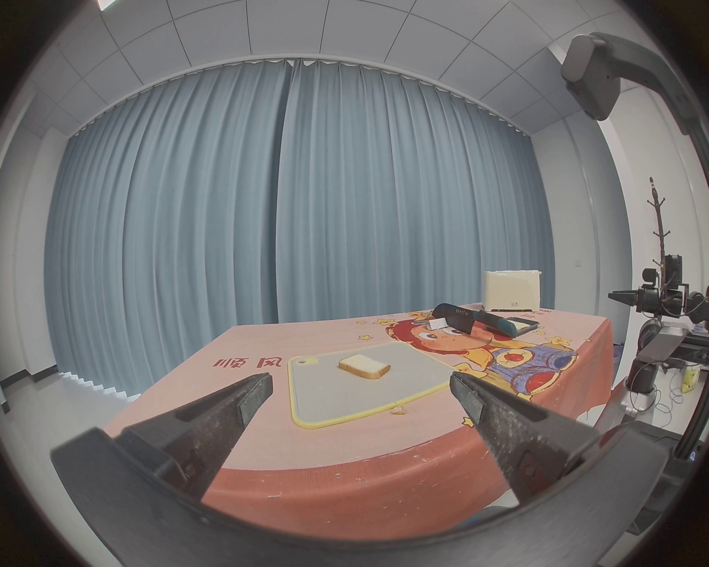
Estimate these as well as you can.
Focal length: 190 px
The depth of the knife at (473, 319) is 436 millimeters.
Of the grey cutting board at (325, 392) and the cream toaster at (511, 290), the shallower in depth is the grey cutting board.
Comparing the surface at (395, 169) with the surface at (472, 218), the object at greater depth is the surface at (472, 218).
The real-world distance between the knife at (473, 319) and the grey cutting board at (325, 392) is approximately 394 millimeters.
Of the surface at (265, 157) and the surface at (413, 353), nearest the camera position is the surface at (413, 353).
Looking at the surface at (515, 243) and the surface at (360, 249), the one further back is the surface at (515, 243).
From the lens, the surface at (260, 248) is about 1063 millimeters away.
